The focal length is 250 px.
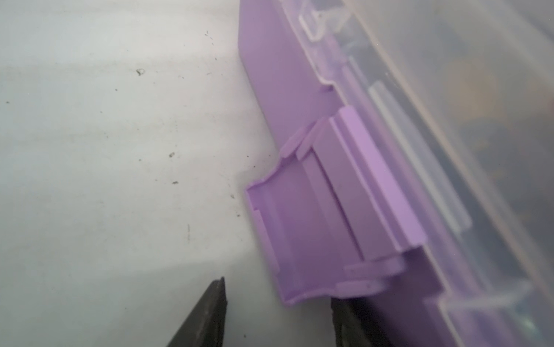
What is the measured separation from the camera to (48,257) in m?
0.097

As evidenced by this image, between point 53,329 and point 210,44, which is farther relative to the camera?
point 210,44

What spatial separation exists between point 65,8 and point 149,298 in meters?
0.159

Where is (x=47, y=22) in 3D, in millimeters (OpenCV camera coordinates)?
(-128, -78, 134)

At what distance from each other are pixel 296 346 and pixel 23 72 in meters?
0.173

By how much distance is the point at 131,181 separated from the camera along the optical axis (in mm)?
112

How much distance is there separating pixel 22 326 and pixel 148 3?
0.165 m

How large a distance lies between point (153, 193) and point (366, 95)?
0.318 ft

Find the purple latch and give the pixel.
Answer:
[312,215]

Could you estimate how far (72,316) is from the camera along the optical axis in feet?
0.303

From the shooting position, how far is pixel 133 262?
4.02 inches

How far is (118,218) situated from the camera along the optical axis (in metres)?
0.106

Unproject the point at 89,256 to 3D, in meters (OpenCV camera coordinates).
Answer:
(-0.073, 0.030, 0.100)

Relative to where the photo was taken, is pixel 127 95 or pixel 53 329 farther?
pixel 127 95

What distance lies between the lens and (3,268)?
3.66 inches

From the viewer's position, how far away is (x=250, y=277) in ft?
0.357

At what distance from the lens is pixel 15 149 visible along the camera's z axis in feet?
0.351

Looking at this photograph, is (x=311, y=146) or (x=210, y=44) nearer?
(x=311, y=146)
